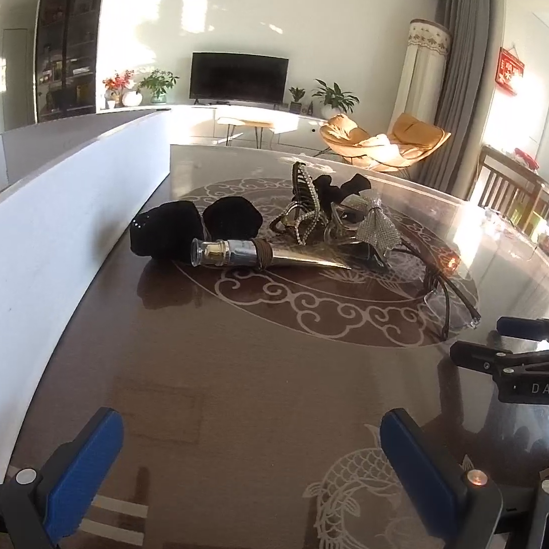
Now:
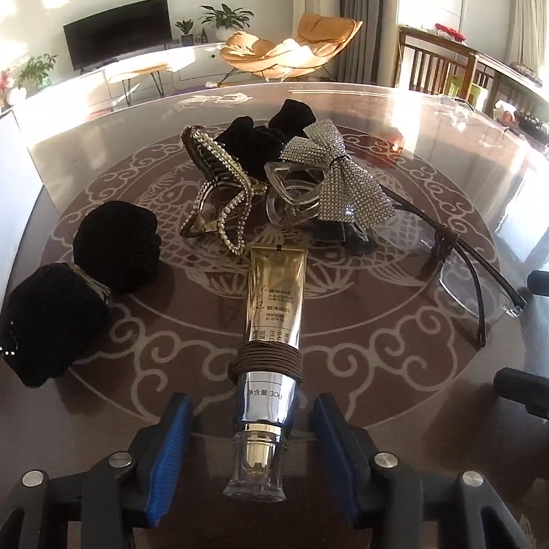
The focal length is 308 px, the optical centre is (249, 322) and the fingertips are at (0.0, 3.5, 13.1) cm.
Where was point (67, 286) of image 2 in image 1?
[185, 213]
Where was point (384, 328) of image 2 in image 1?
[377, 307]
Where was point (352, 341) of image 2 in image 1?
[355, 305]
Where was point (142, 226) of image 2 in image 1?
[249, 211]
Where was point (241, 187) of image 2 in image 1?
[314, 208]
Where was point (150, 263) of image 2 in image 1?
[252, 227]
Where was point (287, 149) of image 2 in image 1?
[347, 199]
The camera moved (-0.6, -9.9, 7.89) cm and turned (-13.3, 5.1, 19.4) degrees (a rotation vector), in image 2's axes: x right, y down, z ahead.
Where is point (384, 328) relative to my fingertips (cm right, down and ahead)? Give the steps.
In image 1: (377, 307)
Lens distortion: small
Without the rotation = (377, 307) rotated by (13.3, -5.1, -19.4) degrees = (328, 197)
Shift in y = 197 − 328 = -131 px
Pixels from centre = 197 − 322 = -125 px
Depth = (focal length × move down − pixels from centre × move ahead) ÷ shift = (308 × (-9.9) − (-125) × 7.89) ÷ (-131) = (-3049.2 − (-986.25)) ÷ (-131) = -2062.95 ÷ (-131) = 15.7 cm
Right of the camera ≈ 7.4 cm
Down from the camera ≈ 0.3 cm
From the fingertips = (right, down, depth) − fingertips = (7.4, 0.3, 15.7) − (0.0, 3.5, 13.1) = (7.4, -3.2, 2.6) cm
Between the fingers? no
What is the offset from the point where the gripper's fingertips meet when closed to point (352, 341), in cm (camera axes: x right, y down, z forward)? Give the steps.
In image 1: (355, 305)
Lens distortion: small
Without the rotation = (355, 305) rotated by (13.3, -5.1, -19.4) degrees = (306, 202)
Shift in y = 202 − 341 = -139 px
Pixels from centre = 202 − 322 = -120 px
Depth = (focal length × move down − pixels from centre × move ahead) ÷ shift = (308 × (-9.9) − (-120) × 7.89) ÷ (-139) = (-3049.2 − (-946.8)) ÷ (-139) = -2102.4 ÷ (-139) = 15.1 cm
Right of the camera ≈ 5.3 cm
Down from the camera ≈ 1.0 cm
From the fingertips = (right, down, depth) − fingertips = (5.3, 1.0, 15.1) − (0.0, 3.5, 13.1) = (5.3, -2.5, 2.0) cm
Between the fingers? no
